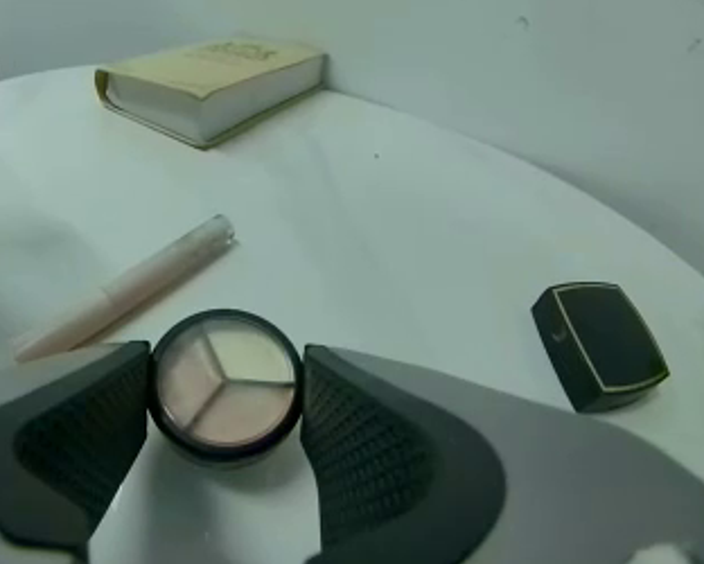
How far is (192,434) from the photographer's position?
9.1 centimetres

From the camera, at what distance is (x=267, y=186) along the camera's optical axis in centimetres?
22.6

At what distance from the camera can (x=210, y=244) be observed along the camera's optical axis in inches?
6.64

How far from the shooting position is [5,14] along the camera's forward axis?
596 mm

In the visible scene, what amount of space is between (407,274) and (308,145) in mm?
148

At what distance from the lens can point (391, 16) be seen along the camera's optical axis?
0.980 feet

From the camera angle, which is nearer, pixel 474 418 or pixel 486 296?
pixel 474 418

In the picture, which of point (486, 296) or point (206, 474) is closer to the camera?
point (206, 474)

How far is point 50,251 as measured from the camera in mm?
142

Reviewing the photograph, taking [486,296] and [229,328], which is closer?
[229,328]

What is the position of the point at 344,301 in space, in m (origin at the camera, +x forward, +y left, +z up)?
(0.180, 0.004, -0.010)

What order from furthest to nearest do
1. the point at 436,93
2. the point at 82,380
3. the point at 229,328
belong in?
the point at 436,93
the point at 229,328
the point at 82,380

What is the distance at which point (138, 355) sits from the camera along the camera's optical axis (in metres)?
0.086

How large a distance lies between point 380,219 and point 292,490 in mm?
163

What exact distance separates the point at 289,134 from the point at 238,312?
0.744 ft

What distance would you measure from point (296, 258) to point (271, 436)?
10.9 centimetres

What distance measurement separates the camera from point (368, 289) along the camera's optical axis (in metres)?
0.189

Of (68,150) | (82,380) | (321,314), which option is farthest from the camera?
(68,150)

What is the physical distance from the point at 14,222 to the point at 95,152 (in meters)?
0.096

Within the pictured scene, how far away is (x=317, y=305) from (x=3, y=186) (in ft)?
0.795

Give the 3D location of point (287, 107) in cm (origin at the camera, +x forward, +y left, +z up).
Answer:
(32.2, 6.0, 18.1)

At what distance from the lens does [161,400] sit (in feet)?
0.300

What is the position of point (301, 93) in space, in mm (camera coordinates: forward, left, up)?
(348, 48, 212)
